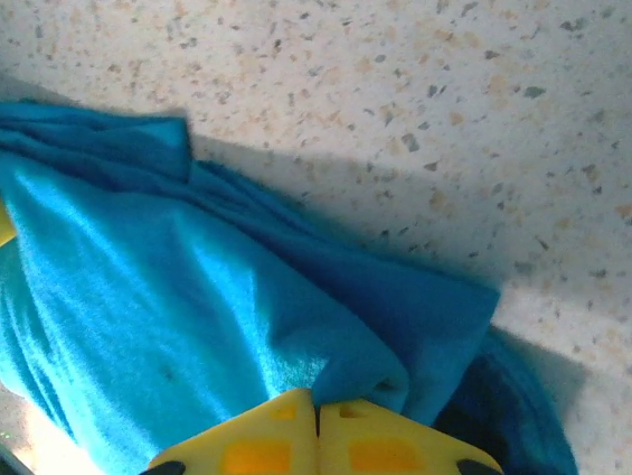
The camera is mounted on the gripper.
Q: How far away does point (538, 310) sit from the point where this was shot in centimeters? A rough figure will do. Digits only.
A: 10
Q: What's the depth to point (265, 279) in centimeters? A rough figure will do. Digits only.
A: 11
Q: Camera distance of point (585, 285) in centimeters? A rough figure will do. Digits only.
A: 10
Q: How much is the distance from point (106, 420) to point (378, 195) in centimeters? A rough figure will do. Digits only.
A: 13
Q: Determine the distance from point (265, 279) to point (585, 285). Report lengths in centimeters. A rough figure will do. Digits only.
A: 7
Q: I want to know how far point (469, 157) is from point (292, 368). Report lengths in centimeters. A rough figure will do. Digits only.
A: 6
